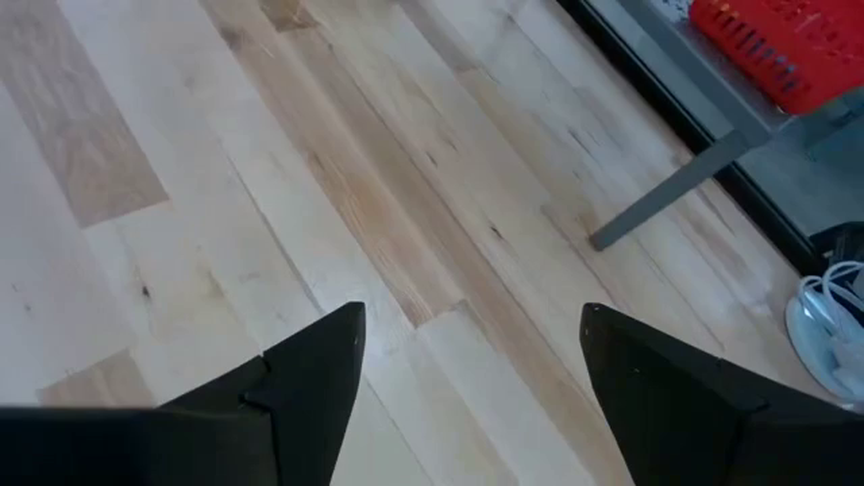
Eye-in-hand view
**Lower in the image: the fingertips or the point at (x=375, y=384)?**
the point at (x=375, y=384)

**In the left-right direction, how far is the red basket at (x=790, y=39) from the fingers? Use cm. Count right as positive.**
18.0

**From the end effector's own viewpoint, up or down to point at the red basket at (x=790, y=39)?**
up

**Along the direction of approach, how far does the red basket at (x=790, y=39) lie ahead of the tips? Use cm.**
16.1

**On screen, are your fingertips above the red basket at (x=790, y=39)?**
no

